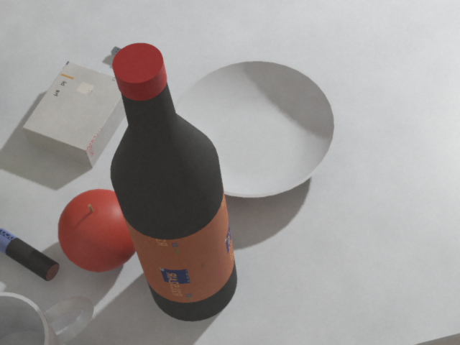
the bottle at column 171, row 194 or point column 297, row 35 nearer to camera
The bottle at column 171, row 194.

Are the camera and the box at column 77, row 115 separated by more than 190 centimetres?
Nope.

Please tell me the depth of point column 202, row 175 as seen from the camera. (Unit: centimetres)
About 60.0 centimetres.

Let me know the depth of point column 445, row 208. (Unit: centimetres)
About 79.9 centimetres.

